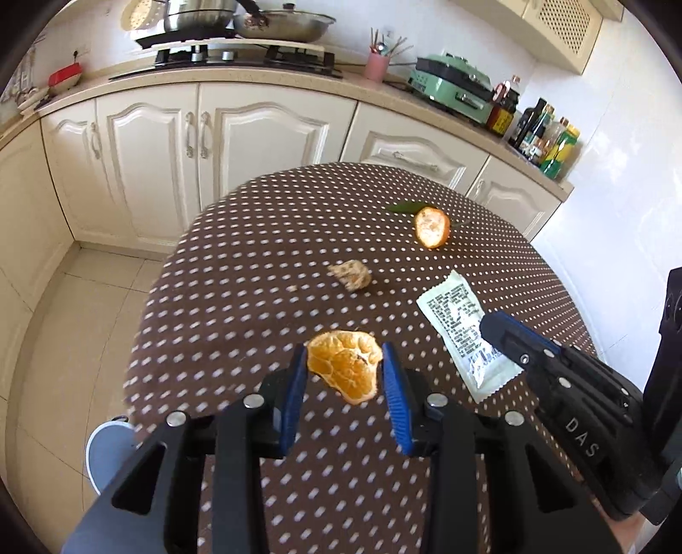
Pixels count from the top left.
Depth-wise, the dotted tabletop located at [255, 298] or point [148, 230]: which comes first? Answer in a sentence.
Answer: It looks like the dotted tabletop located at [255, 298] is nearer.
Depth-wise, which is further back, point [184, 102] or point [362, 495]? Answer in a sentence.
Answer: Point [184, 102] is the more distant one.
What depth does the camera see point [330, 318] at? Tell me briefly.
Answer: 7.2 inches or so.
Give me the range from the camera to point [201, 154]. Tell me briefly.
Answer: About 23.0 inches from the camera.
how far is it point [148, 230] to the dotted tabletop located at [255, 298]
Tell me briefly.
Answer: approx 36.4 inches
is point [293, 367] more distant from the lens than point [299, 101]
Return a boolean.
Answer: False
